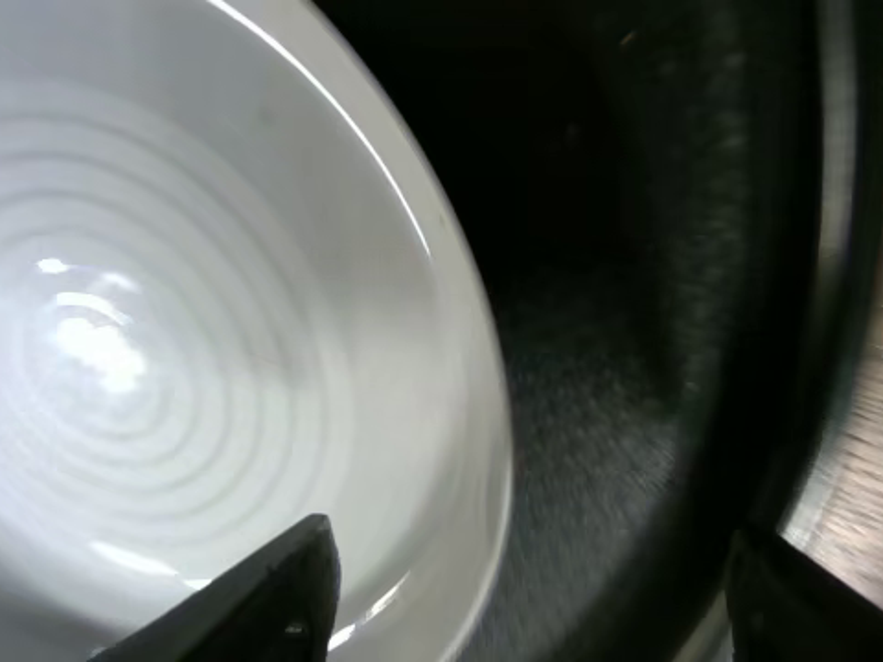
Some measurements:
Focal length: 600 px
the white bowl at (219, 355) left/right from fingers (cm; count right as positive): -6.5
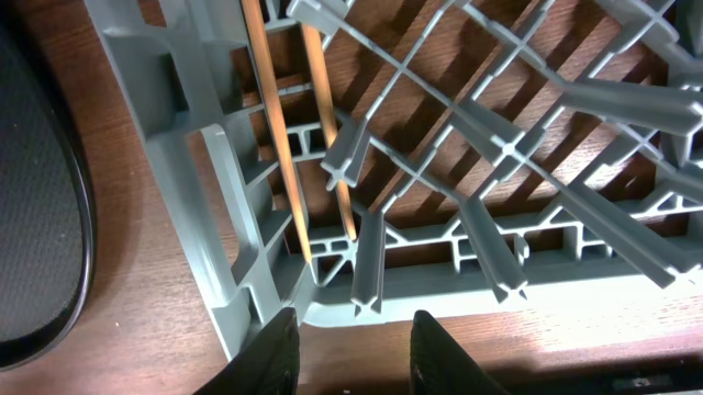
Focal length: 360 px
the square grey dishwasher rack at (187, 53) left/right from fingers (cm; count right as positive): -5.8
